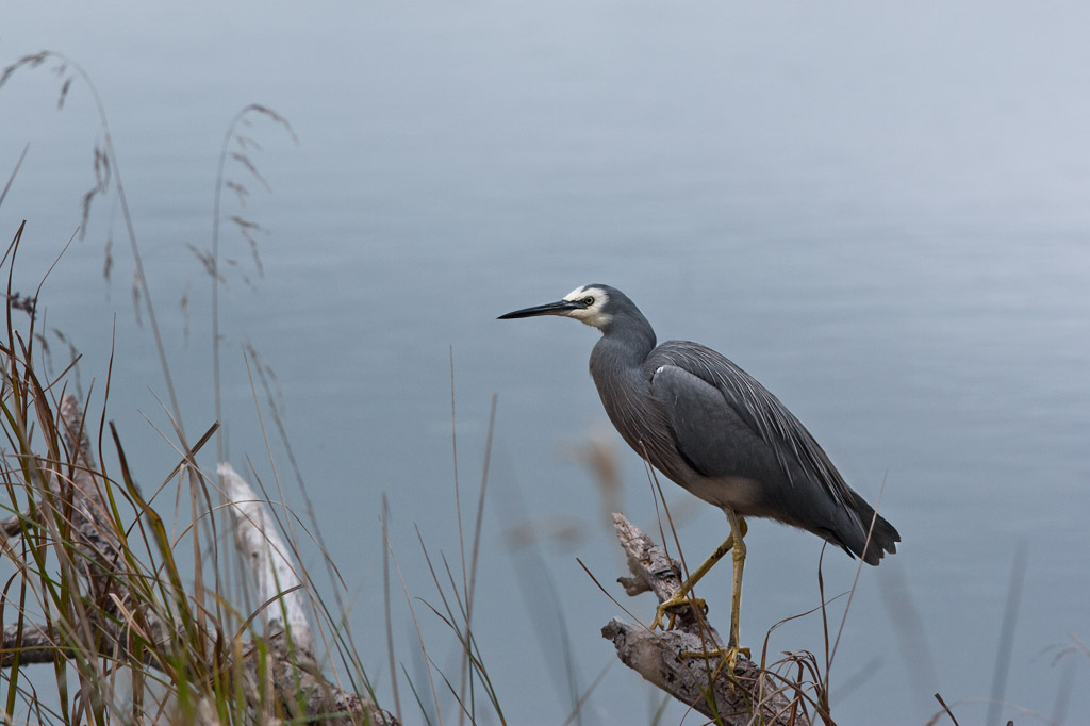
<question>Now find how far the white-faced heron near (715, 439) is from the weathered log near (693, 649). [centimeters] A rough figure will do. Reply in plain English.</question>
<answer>Around 27 centimetres, point to point.</answer>
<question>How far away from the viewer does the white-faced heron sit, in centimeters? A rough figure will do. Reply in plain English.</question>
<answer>Roughly 174 centimetres from the viewpoint.</answer>
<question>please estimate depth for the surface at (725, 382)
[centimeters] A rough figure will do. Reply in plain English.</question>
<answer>The depth is 175 centimetres.</answer>
